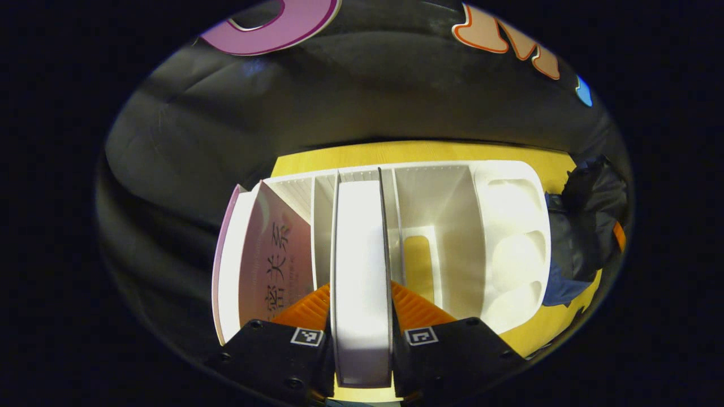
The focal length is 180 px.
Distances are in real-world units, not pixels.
For the log: distance between the spot at pixel (478, 230) and the spot at pixel (389, 329)? No need to be exact.
Answer: The spot at pixel (389, 329) lies at a distance from the spot at pixel (478, 230) of about 5 in.
What's the distance from my viewpoint to the pink-covered book seen at (271, 254)? No need to be exact.
Answer: Relative to the camera, the pink-covered book seen at (271, 254) sits at a depth of 5 in.
need distance the pink-covered book seen at (271, 254) to the white bookshelf seen at (509, 226)
No need to be exact.
Answer: The Euclidean distance from the pink-covered book seen at (271, 254) to the white bookshelf seen at (509, 226) measures 8 in.
Is the white bookshelf seen at (509, 226) more than 4 in from where the picture was taken?
Answer: Yes.
Relative to the white book seen at (362, 254), how far back does the spot at pixel (271, 85) sit? No need to be exact.
Answer: The spot at pixel (271, 85) sits deeper in the scene than the white book seen at (362, 254), by 4 in.
